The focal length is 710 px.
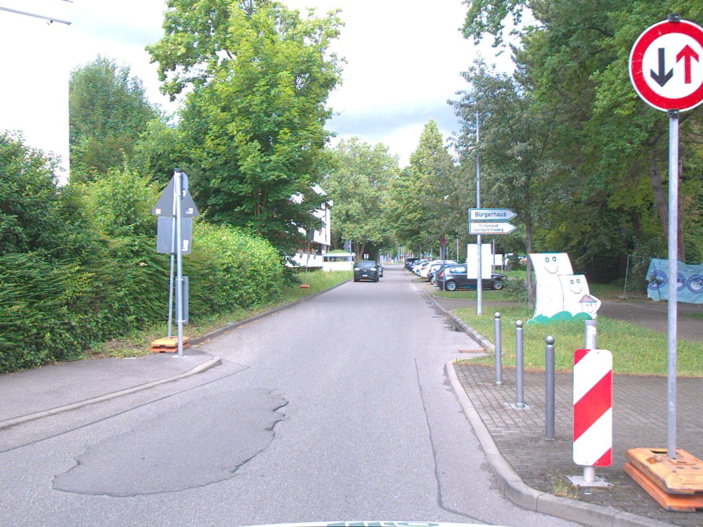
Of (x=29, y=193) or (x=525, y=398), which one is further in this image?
(x=29, y=193)

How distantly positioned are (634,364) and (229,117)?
19584 mm

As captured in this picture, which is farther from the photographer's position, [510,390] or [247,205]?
[247,205]

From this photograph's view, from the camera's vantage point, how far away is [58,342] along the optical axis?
10612mm

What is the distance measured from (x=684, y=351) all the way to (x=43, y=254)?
11132mm

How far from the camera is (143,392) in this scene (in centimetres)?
885

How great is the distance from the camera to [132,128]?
3264cm

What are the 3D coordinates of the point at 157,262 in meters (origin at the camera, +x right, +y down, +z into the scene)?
(-3.82, -0.02, 13.98)

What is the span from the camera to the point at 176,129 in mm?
30638

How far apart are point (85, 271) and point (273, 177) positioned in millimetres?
15585

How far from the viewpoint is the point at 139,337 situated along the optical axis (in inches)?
498

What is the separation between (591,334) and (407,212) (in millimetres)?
45559

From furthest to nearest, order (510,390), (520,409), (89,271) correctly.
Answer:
(89,271), (510,390), (520,409)

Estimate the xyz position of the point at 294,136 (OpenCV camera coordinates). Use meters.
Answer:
(-2.38, -5.03, 29.46)

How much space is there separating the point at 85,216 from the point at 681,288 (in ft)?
92.1

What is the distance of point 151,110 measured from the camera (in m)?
34.5

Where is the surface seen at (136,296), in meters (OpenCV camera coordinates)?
(-4.03, 0.59, 13.30)

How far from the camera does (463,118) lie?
21.9m

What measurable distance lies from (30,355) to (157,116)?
862 inches

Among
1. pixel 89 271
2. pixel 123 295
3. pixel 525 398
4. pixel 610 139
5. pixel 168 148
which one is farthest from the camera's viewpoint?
pixel 168 148

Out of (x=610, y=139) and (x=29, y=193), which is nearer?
(x=29, y=193)

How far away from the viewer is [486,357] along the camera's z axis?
1159cm

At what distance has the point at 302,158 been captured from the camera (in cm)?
2929
